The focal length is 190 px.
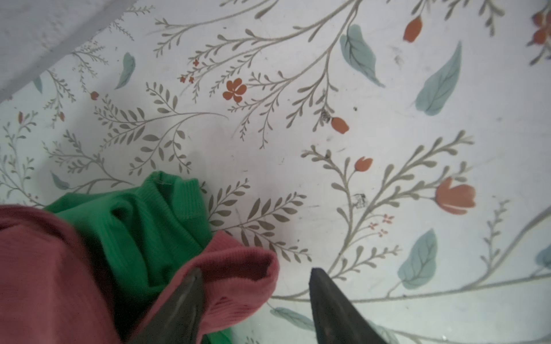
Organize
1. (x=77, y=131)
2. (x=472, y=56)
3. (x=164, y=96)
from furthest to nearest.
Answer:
(x=77, y=131)
(x=164, y=96)
(x=472, y=56)

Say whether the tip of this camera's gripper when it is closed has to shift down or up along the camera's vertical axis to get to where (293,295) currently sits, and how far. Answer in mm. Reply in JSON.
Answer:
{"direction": "down", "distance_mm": 23}

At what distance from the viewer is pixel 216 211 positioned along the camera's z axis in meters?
0.13

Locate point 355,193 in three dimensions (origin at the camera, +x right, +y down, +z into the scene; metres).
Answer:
(0.053, 0.012, 0.106)

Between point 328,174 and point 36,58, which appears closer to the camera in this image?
point 328,174

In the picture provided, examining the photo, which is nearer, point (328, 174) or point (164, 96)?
point (328, 174)

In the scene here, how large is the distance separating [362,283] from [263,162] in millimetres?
86

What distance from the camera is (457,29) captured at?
0.291 ft

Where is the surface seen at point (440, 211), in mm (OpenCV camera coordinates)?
(90, 19, 95)

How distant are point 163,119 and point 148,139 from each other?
0.02m

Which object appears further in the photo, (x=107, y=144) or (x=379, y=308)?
(x=107, y=144)

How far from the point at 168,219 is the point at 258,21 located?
124 millimetres

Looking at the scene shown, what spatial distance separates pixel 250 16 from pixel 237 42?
16 millimetres

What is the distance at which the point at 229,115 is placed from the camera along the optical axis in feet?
0.41

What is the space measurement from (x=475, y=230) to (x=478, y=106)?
0.05 metres

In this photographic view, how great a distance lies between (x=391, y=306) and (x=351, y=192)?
0.202 feet

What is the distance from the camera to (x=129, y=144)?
0.15m

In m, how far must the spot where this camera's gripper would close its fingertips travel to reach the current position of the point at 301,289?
0.04

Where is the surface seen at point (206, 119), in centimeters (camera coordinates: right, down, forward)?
(-3.6, -3.2, 13.1)

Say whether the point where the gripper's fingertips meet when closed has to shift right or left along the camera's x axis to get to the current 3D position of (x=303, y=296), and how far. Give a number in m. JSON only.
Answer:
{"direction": "right", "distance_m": 0.028}

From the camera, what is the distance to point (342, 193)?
0.11 metres

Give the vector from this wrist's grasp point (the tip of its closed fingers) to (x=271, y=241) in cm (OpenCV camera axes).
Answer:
(0.9, -0.9, 2.8)

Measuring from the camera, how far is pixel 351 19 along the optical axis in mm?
101

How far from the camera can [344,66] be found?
0.10 m

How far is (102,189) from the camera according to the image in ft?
0.54

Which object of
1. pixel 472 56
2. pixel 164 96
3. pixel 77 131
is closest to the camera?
pixel 472 56

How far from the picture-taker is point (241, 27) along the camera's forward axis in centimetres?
11.9
